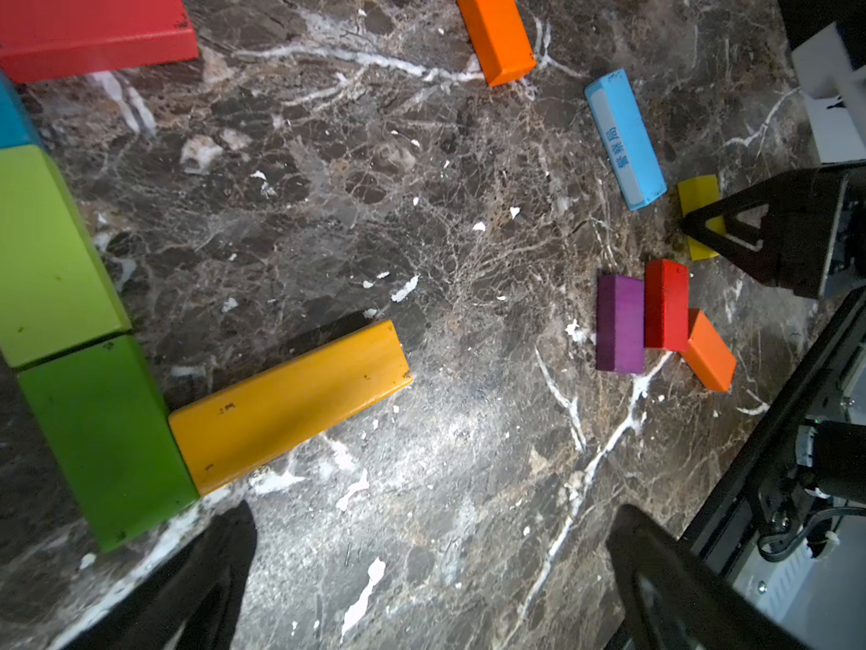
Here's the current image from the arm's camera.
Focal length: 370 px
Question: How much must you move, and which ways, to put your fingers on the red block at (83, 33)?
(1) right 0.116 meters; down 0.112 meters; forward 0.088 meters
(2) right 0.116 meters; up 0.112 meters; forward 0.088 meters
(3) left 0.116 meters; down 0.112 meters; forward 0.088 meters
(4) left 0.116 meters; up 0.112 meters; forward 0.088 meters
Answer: (4)

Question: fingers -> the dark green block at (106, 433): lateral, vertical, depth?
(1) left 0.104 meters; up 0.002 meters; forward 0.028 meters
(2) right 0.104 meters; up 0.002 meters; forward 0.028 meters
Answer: (1)

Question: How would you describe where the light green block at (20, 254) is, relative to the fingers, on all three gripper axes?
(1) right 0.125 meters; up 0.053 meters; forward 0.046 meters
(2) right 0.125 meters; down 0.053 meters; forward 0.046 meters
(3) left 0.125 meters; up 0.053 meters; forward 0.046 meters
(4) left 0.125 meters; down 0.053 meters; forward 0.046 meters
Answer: (3)

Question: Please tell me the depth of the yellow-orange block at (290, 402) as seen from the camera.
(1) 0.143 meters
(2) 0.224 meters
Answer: (1)

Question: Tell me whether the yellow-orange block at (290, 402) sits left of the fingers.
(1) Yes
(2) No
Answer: (1)

